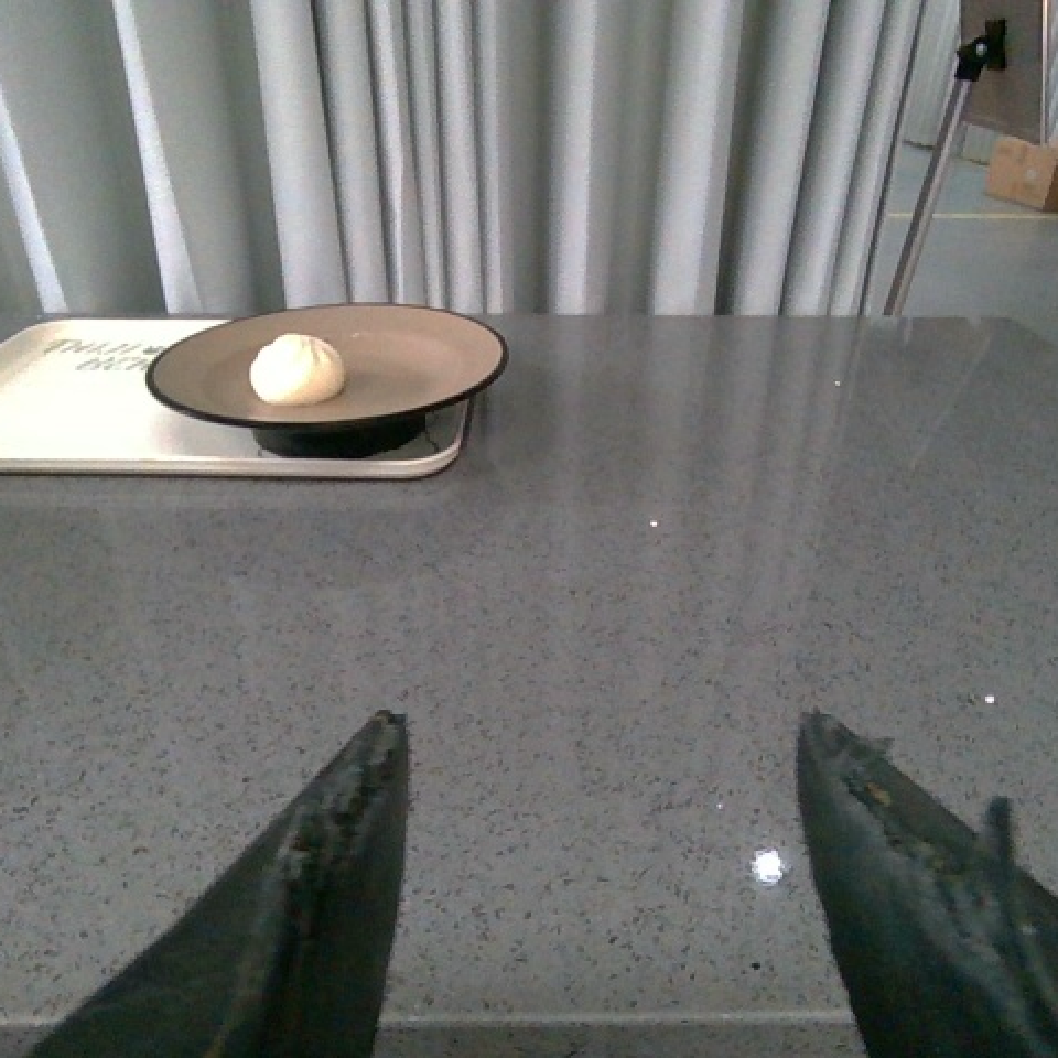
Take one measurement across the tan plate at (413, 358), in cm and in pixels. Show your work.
True span ≈ 22.0 cm
Edges: (146, 380), (504, 354)
Span in pixels = √((504 - 146)² + (380 - 354)²) = 359 px
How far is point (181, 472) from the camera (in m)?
0.519
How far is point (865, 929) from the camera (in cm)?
7.6
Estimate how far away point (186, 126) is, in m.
0.736
